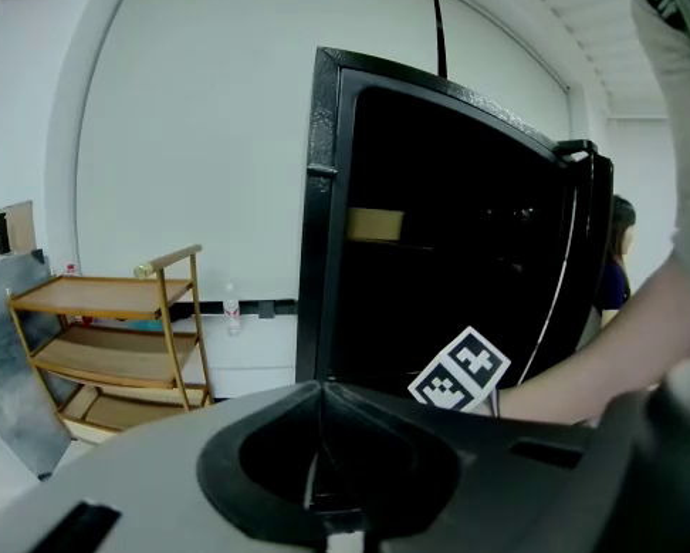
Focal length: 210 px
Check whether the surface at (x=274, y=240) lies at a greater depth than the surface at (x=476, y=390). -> Yes
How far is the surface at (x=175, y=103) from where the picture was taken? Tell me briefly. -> Around 57.8 centimeters.
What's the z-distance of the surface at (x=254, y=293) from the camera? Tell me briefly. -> I'd estimate 92.5 centimeters.
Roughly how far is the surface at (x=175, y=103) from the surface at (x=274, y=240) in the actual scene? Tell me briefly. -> I'd say 74.9 centimeters.
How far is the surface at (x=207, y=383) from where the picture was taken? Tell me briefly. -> I'd say 75.6 centimeters.
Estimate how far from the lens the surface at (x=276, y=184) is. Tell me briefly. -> I'd say 82.6 centimeters.
